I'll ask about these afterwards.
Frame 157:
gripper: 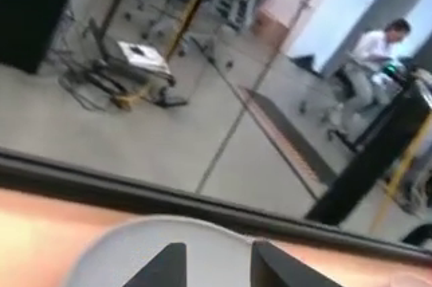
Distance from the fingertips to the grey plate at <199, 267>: 8.6 in.
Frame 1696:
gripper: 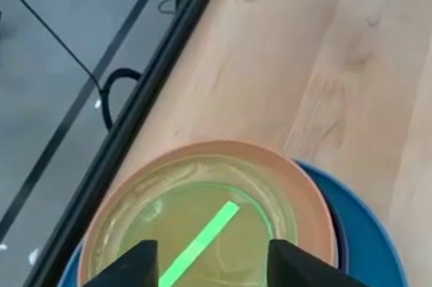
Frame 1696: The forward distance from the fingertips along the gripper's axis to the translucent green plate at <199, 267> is 7.1 in.
